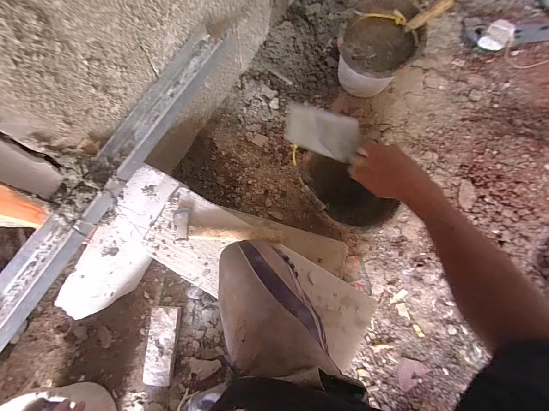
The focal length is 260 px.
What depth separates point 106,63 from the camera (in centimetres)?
45.7

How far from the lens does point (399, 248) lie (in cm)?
83.7

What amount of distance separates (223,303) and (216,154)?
0.526m

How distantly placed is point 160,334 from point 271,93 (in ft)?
2.794

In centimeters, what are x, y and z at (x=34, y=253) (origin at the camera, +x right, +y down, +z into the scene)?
(-45.0, 9.0, 47.2)

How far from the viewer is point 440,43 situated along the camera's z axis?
99.7 cm

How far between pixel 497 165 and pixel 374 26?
56.6 cm

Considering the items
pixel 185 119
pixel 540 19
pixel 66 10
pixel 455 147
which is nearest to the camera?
pixel 66 10

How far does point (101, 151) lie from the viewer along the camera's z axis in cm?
51.7

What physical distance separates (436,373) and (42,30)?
3.629 feet

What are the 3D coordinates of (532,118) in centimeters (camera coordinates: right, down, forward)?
(81.6, -27.5, 87.2)

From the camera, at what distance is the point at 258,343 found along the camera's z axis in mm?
468

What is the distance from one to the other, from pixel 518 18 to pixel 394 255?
96.2cm

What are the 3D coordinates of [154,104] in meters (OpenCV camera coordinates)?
(-0.269, -0.226, 0.578)

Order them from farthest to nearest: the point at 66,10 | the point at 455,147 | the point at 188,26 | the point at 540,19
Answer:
the point at 540,19, the point at 455,147, the point at 188,26, the point at 66,10

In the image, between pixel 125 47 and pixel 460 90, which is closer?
pixel 125 47

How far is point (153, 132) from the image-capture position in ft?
1.722

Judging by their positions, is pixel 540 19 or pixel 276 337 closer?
pixel 276 337

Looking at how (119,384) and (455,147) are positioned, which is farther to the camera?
(455,147)

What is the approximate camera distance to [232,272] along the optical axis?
504 millimetres

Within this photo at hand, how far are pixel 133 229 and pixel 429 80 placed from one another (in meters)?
1.052

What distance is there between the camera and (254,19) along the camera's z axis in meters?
0.838

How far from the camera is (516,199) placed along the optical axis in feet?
2.485
